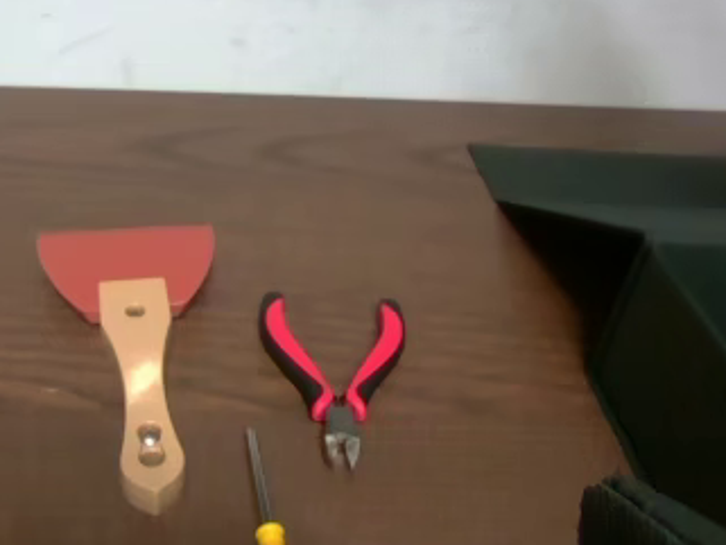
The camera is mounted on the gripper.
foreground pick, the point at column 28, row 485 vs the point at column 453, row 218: the point at column 28, row 485
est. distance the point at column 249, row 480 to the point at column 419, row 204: 24.9 centimeters
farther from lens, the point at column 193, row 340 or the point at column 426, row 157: the point at column 426, row 157
